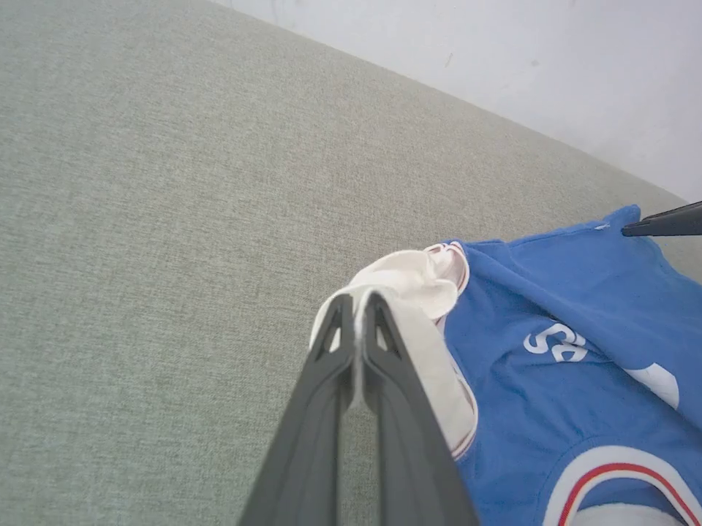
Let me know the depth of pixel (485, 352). 21.6 centimetres
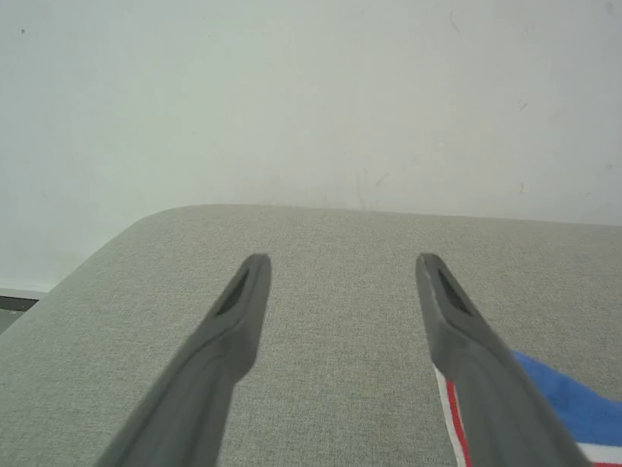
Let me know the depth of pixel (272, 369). 26.0 centimetres
